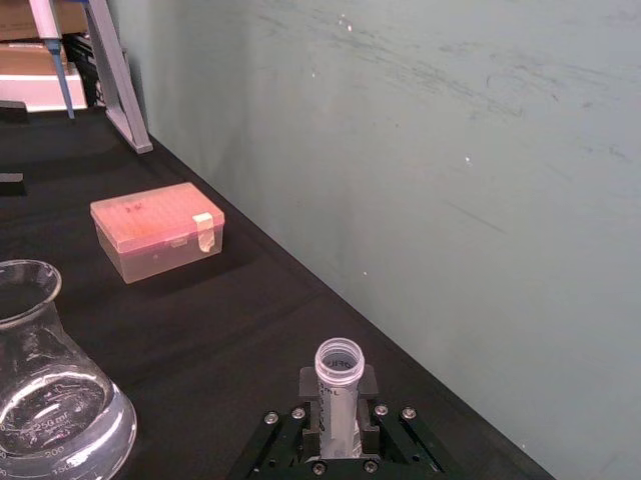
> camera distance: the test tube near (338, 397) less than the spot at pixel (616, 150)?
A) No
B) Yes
B
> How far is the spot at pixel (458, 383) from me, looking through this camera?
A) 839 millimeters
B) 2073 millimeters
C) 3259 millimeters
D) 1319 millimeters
A
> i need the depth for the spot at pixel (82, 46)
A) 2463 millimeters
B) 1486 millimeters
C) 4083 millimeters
B
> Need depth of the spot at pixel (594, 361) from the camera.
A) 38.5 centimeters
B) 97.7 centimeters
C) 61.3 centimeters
C
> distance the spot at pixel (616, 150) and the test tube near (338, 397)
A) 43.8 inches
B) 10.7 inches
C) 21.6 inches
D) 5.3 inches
C
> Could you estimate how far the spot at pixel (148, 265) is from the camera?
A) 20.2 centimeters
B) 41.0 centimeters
B
